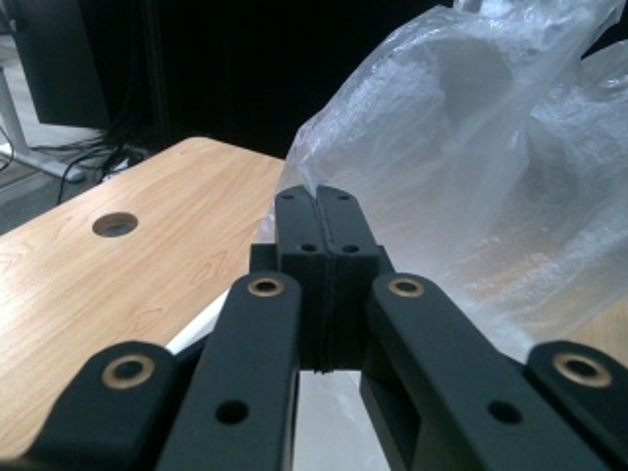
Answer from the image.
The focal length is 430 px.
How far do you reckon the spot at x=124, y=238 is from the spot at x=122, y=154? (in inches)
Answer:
62.7 in.
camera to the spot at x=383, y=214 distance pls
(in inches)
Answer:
6.1 in.
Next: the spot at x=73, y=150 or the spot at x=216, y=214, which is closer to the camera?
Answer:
The spot at x=216, y=214.
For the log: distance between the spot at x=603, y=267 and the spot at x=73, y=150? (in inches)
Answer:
82.0 in.
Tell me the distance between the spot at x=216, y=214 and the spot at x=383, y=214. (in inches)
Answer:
14.6 in.
